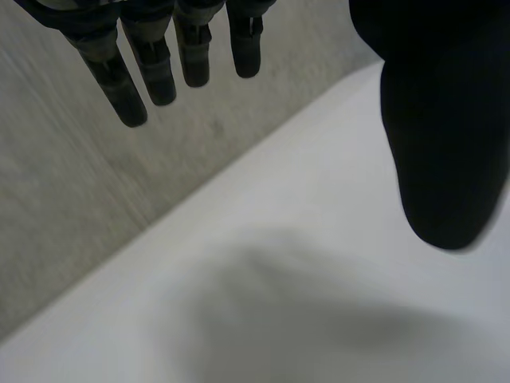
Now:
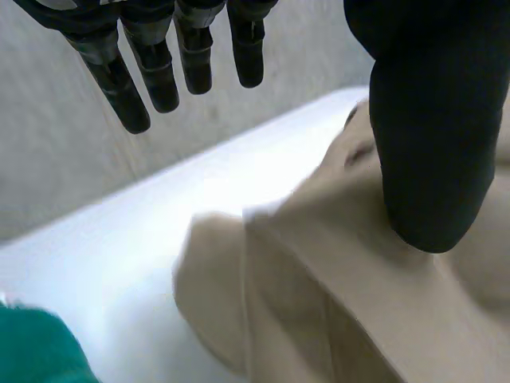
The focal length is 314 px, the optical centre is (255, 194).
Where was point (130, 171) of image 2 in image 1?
[134, 220]
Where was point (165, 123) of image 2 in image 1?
[162, 150]
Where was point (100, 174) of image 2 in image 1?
[95, 230]
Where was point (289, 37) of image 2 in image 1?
[277, 29]
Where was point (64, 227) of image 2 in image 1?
[57, 313]
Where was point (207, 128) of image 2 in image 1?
[214, 146]
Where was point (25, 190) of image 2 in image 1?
out of view
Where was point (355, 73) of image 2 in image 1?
[355, 58]
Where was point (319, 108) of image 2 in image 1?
[333, 96]
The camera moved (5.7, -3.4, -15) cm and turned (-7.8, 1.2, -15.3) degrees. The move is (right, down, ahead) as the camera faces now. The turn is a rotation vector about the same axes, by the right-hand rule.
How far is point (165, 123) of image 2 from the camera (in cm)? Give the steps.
Match in image 1: (162, 150)
Lens distortion: small
Without the rotation = (162, 150) rotated by (7.8, -1.2, 15.3) degrees = (173, 80)
Shift in y = 80 - 123 = -43 px
Pixels from centre = 80 - 194 = -114 px
Depth = (focal length * move down - pixels from centre * move ahead) / shift = (314 * (-3.4) - (-114) * (-15)) / (-43) = (-1067.6 - 1710) / (-43) = -2777.6 / (-43) = 64.6 cm
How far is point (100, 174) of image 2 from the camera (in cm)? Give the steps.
Match in image 1: (95, 230)
Lens distortion: small
Without the rotation = (95, 230) rotated by (7.8, -1.2, 15.3) degrees = (88, 143)
Shift in y = 143 - 174 = -31 px
Pixels from centre = 143 - 194 = -51 px
Depth = (focal length * move down - pixels from centre * move ahead) / shift = (314 * (-3.4) - (-51) * (-15)) / (-31) = (-1067.6 - 765) / (-31) = -1832.6 / (-31) = 59.1 cm
